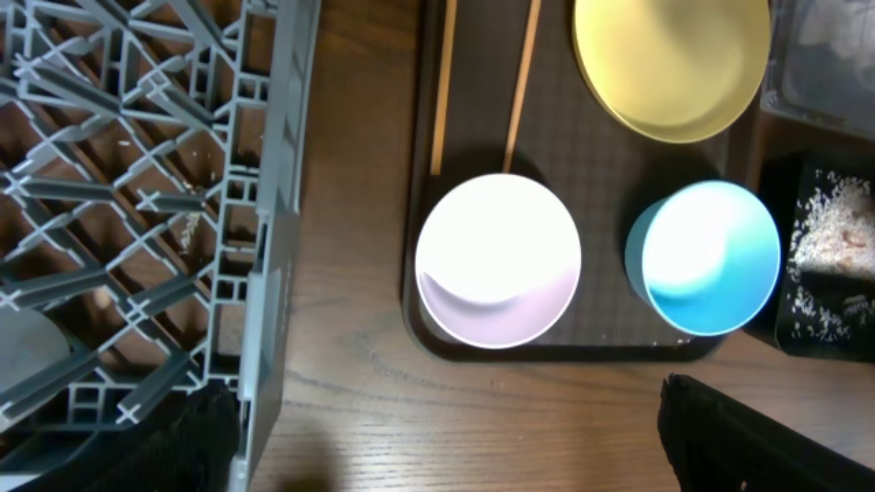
To drag the black tray @ (x=609, y=170) away from the centre of the photo, which way should it be pulled, left or right? Answer: right
Laying a cloth over one half of the frame, right or left, which half leaves the cup covered? Answer: right
